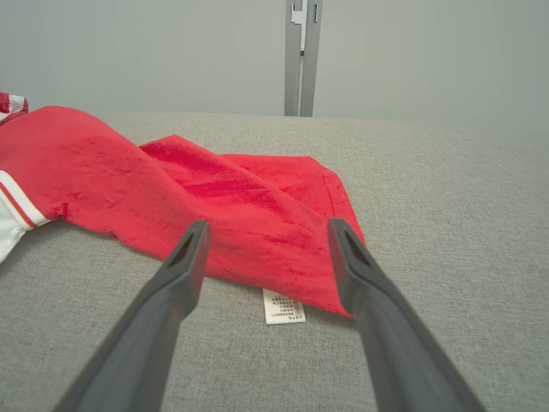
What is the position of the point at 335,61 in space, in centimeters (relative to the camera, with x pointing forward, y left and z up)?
(69.7, -14.3, 33.9)

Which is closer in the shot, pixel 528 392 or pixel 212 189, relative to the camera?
pixel 528 392

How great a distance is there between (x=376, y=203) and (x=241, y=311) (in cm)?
15.9

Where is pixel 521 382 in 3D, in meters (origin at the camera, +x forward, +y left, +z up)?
(0.170, -0.141, -0.101)

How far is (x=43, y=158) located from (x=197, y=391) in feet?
0.79

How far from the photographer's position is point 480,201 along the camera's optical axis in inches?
11.21

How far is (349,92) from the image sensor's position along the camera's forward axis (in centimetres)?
73.5

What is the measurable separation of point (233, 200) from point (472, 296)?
7.26 inches

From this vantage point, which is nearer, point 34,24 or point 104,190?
point 104,190

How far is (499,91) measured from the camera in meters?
0.68

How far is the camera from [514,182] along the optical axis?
1.034 ft

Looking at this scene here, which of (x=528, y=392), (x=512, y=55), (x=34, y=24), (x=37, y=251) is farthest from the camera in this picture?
(x=34, y=24)

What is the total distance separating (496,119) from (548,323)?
692 mm

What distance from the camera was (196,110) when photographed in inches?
31.56

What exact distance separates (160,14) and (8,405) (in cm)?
77.6

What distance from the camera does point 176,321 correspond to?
0.08 metres

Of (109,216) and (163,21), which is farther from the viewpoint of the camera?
(163,21)

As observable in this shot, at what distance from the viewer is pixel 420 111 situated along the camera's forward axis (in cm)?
73.6

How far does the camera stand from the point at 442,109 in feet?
2.38

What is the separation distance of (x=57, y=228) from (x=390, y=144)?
375 mm

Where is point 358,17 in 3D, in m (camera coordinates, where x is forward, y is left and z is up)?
(0.636, -0.182, 0.407)

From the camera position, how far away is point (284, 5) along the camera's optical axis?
25.23 inches

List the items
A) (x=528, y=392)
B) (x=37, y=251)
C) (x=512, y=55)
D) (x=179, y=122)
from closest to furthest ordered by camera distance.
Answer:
(x=528, y=392) → (x=37, y=251) → (x=179, y=122) → (x=512, y=55)
